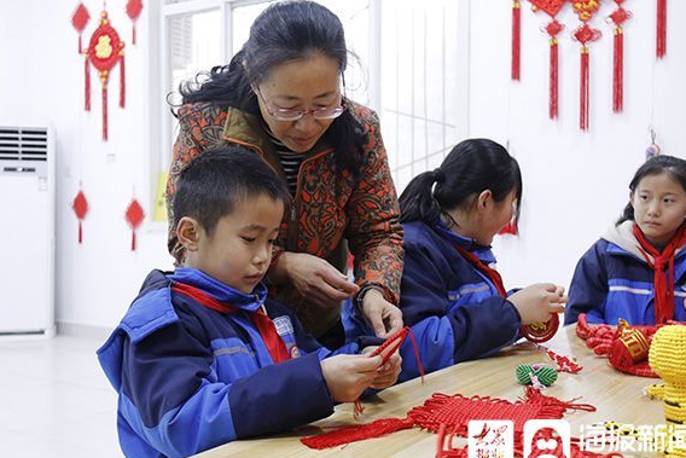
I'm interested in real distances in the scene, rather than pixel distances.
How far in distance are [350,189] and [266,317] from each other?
1.12ft

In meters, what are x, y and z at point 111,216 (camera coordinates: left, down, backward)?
(1.56, -0.08, -4.85)

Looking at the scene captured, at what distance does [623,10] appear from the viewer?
117 inches

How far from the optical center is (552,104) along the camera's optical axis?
3.15 meters

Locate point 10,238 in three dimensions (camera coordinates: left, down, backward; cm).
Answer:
(226, 7, -489)

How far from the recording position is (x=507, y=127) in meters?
3.28

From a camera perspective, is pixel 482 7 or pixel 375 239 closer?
pixel 375 239

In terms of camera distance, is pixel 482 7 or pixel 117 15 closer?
pixel 482 7

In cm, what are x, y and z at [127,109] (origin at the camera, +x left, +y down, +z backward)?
(142, -79, -476)

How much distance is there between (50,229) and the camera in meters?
4.95

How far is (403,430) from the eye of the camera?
0.89 m

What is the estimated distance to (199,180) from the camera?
3.69 feet

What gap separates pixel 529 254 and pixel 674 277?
1421 mm

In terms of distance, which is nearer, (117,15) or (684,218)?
(684,218)

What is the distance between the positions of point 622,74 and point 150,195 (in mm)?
2960

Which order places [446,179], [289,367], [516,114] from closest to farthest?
[289,367] < [446,179] < [516,114]

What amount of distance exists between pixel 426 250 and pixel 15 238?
13.6 feet

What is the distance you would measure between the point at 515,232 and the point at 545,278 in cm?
24

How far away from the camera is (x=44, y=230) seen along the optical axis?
194 inches

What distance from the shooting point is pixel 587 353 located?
143cm

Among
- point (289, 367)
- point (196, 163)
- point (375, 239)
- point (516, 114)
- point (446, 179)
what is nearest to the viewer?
point (289, 367)

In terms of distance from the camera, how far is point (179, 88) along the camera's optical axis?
1347 millimetres

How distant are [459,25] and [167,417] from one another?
290 centimetres
